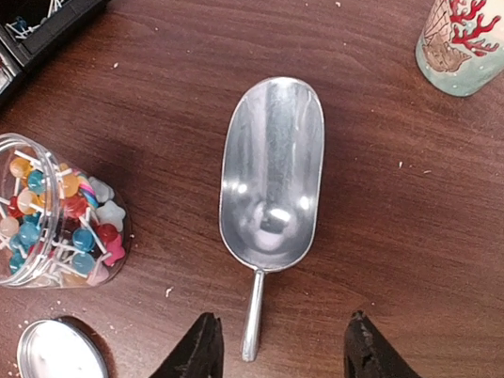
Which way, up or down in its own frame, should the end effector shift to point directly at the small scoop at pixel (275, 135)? up
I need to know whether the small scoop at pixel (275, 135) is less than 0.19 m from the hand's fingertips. yep
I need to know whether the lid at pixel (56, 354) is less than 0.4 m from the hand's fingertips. yep
